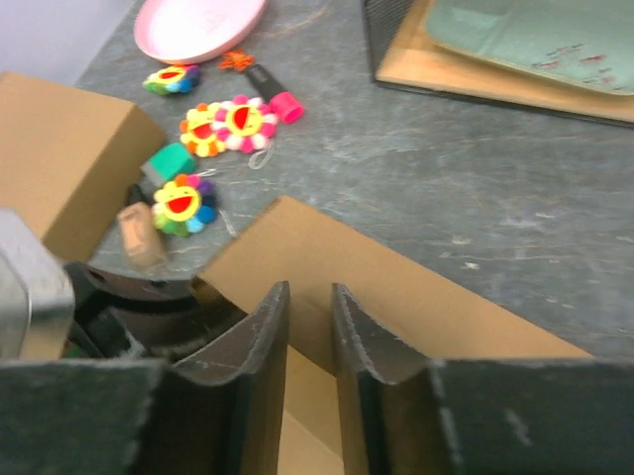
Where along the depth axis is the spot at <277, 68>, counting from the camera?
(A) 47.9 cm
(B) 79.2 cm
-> (A) 47.9 cm
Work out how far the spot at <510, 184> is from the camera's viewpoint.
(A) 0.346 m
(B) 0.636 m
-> (A) 0.346 m
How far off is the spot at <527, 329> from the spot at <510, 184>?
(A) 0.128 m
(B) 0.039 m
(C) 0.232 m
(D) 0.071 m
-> (C) 0.232 m
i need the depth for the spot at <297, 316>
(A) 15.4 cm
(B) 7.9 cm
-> (A) 15.4 cm
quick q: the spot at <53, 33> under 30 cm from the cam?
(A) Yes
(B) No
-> (B) No
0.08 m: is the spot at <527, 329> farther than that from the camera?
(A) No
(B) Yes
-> (B) Yes
